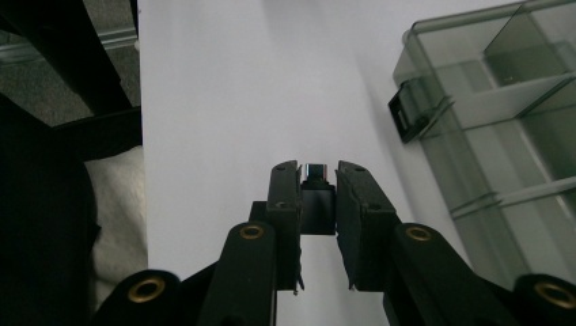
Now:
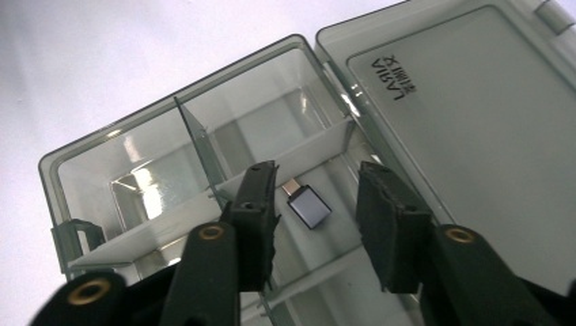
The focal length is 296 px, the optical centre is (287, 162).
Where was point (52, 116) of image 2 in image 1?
[337, 16]
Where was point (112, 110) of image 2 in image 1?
[391, 23]
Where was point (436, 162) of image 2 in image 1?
out of view
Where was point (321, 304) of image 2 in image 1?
out of view
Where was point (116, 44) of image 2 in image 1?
out of view
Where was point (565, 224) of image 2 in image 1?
out of view
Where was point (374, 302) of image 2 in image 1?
out of view
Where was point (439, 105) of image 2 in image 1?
out of view
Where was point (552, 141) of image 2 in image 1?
out of view
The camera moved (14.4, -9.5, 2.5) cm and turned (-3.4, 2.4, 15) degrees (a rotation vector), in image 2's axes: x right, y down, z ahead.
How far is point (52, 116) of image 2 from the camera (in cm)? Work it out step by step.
Same point in image 1: (337, 16)
Lens distortion: small
Without the rotation = (337, 16) rotated by (3.4, -2.4, -15) degrees = (283, -12)
Shift in x = 283 − 52 = 231 px
Pixels from centre = 283 − 287 = -4 px
Depth = (focal length × move right − pixels from centre × move ahead) ÷ shift = (296 × 14.4 − (-4) × 2.5) ÷ 231 = (4262.4 − (-10)) ÷ 231 = 4272.4 ÷ 231 = 18.5 cm
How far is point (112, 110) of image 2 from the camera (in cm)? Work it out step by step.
Same point in image 1: (391, 23)
Lens distortion: small
Without the rotation = (391, 23) rotated by (3.4, -2.4, -15) degrees = (338, -19)
Shift in x = 338 − 112 = 226 px
Pixels from centre = 338 − 287 = 51 px
Depth = (focal length × move right − pixels from centre × move ahead) ÷ shift = (296 × 14.4 − 51 × 2.5) ÷ 226 = (4262.4 − 127.5) ÷ 226 = 4134.9 ÷ 226 = 18.3 cm
